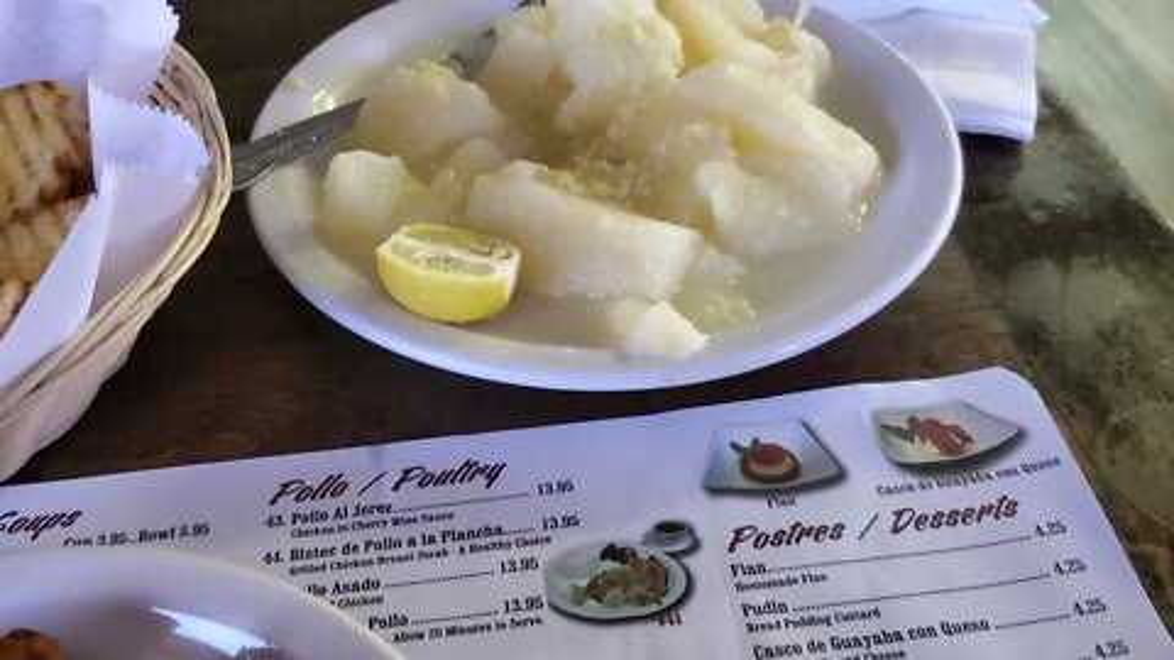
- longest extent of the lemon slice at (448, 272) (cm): 5
